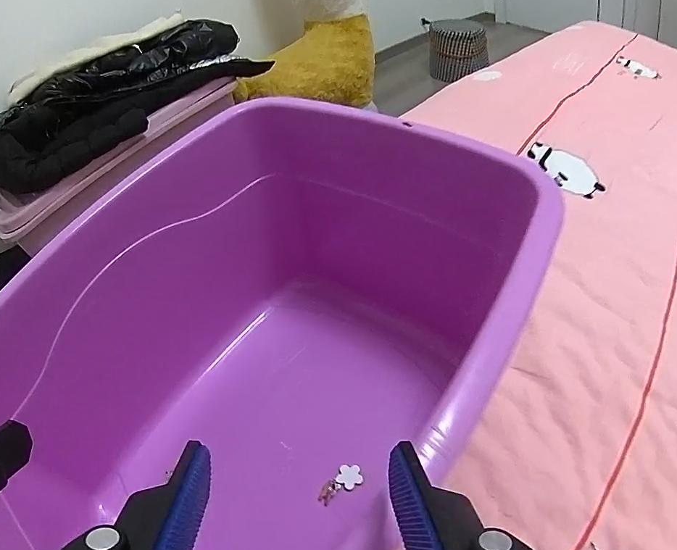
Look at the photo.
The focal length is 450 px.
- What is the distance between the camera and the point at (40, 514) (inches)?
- about 8.9 in
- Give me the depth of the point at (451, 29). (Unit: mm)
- about 1675 mm
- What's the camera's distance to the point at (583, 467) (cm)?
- about 28.6 cm
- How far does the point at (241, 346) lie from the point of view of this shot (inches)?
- about 15.4 in
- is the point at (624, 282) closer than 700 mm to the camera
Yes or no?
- yes
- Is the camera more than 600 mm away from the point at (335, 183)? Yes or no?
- no
